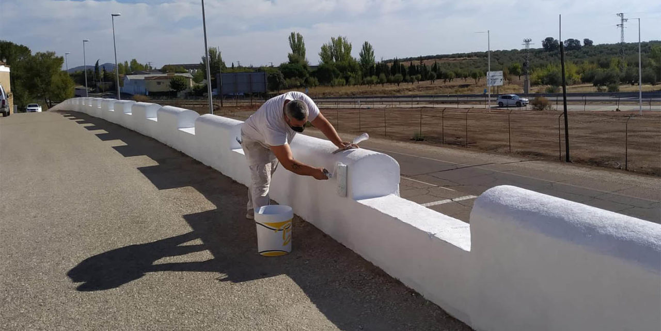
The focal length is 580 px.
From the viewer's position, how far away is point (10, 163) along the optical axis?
12.5 metres

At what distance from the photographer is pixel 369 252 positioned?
5398 millimetres

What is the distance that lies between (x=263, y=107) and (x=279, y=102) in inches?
9.4

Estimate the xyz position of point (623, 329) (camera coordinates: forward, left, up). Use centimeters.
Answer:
(293, -149, -83)

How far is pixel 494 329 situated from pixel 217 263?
2826mm

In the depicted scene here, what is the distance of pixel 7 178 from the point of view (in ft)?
34.7

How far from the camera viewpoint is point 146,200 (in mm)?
8320

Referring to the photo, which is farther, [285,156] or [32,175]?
[32,175]

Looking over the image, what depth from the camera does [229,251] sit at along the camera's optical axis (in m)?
5.95

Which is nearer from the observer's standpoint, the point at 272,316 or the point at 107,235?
the point at 272,316

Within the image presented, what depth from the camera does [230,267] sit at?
18.0 ft

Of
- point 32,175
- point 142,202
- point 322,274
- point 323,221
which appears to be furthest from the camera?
point 32,175

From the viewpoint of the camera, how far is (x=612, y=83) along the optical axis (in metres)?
68.6

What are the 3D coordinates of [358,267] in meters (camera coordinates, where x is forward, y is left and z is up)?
(5.35, -0.26, -0.95)

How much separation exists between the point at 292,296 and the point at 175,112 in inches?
400

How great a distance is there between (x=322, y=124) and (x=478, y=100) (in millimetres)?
56034

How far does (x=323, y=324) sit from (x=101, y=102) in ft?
82.3

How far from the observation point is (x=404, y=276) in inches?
190

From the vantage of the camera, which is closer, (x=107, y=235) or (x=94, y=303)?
(x=94, y=303)

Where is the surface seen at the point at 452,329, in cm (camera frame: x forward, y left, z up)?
(407, -86, -116)

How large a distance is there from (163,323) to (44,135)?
16764 millimetres

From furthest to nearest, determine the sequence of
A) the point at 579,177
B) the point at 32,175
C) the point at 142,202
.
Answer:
the point at 579,177 → the point at 32,175 → the point at 142,202

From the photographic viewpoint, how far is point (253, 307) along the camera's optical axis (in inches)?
179
